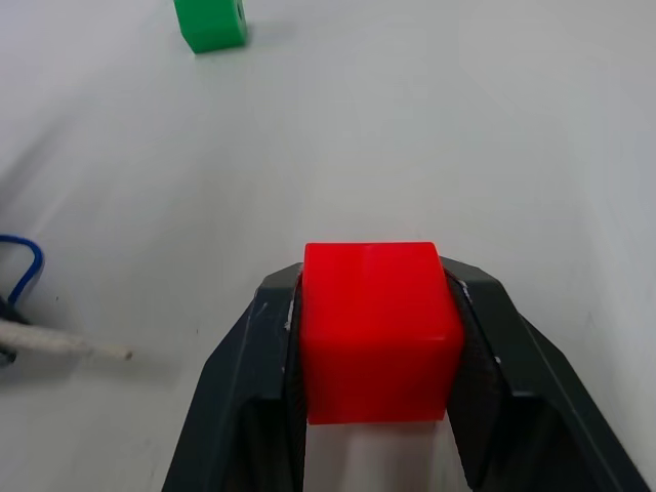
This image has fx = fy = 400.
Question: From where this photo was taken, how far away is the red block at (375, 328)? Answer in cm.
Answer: 7.0 centimetres

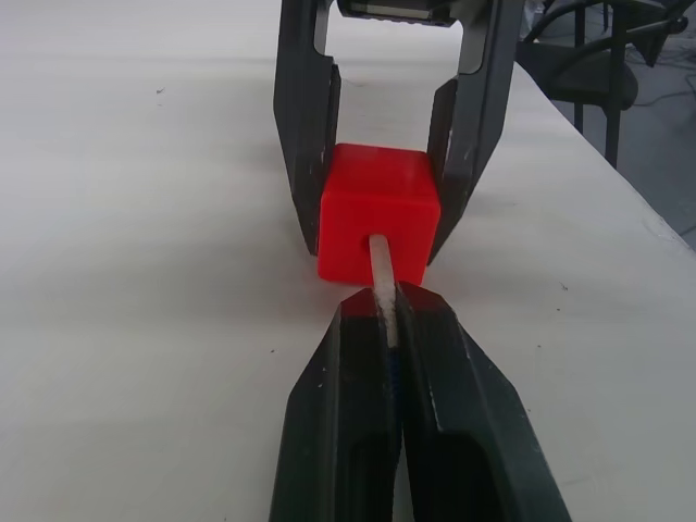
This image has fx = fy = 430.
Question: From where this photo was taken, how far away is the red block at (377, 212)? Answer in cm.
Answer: 10.2 centimetres

